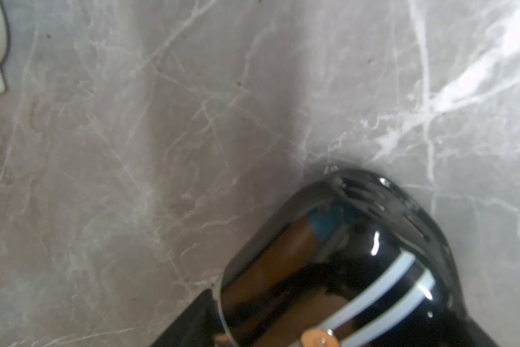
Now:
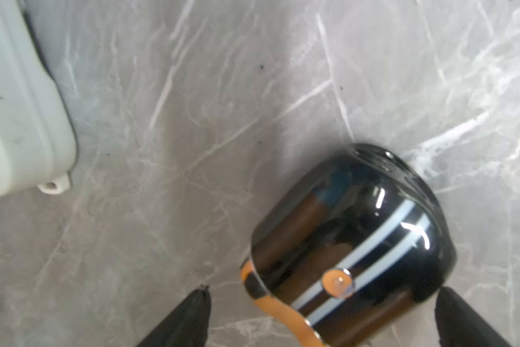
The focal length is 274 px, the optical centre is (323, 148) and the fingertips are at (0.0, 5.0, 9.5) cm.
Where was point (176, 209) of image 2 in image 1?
[143, 117]
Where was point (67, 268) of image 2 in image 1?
[15, 204]
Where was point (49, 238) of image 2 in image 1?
out of view
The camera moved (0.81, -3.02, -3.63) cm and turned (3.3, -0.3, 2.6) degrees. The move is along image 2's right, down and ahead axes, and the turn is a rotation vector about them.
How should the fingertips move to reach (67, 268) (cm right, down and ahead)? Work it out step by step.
In image 1: (15, 204)
Lens distortion: small
Corrected for the turn = (15, 204) rotated by (-3.3, 0.3, -2.6) degrees = (17, 234)
Parallax in x = 17 - 67 = -50 px
Pixels from centre = 17 - 323 = -306 px
Depth = (focal length * move right - pixels from centre * move ahead) / parallax = (274 * 0.81 - (-306) * (-3.63)) / (-50) = (221.94 - 1110.78) / (-50) = -888.84 / (-50) = 17.8 cm
Right of the camera ≈ -16.7 cm
Down from the camera ≈ 7.3 cm
Offset = (right, down, depth) - fingertips = (-16.7, 7.3, 17.8) - (0.0, 5.0, 9.5) = (-16.7, 2.3, 8.3) cm
Between the fingers? no
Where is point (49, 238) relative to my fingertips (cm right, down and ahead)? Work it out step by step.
In image 1: out of view, so can't triangulate
Estimated depth ≈ 17.2 cm
Right of the camera ≈ -17.2 cm
Down from the camera ≈ 5.3 cm
Offset = (right, down, depth) - fingertips = (-17.2, 5.3, 17.2) - (0.0, 5.0, 9.5) = (-17.2, 0.3, 7.7) cm
Between the fingers? no
